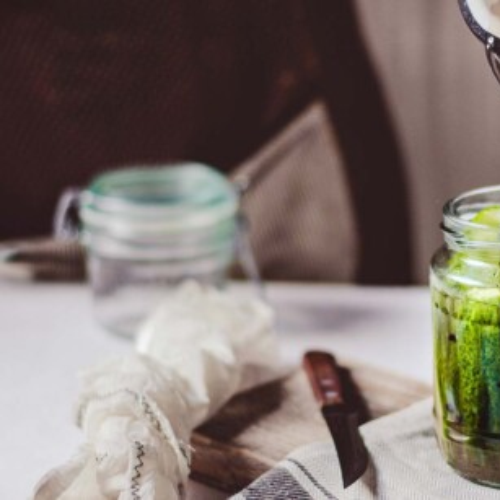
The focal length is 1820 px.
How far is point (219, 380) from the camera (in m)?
0.932
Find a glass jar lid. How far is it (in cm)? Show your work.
Location: (158, 201)
Opposite edges: (80, 206), (236, 196)
Size in pixels = √((236 - 80)² + (206 - 196)²) = 156 px
Real size ≈ 9.6 cm
Depth = focal length · real size / size in pixels = 1820 · 9.6 / 156 = 112.0 cm
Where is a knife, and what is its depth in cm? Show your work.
Location: (337, 414)
Opposite edges: (315, 350), (359, 476)
Size in pixels = √((359 - 315)² + (476 - 350)²) = 133 px
Real size ≈ 6.5 cm
Depth = focal length · real size / size in pixels = 1820 · 6.5 / 133 = 88.9 cm
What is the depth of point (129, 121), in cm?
135.1
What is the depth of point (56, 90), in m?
1.336
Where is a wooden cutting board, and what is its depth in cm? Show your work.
Location: (284, 424)
Opposite edges: (192, 460), (422, 383)
Size in pixels = √((422 - 192)² + (460 - 383)²) = 243 px
Real size ≈ 12.1 cm
Depth = focal length · real size / size in pixels = 1820 · 12.1 / 243 = 90.6 cm
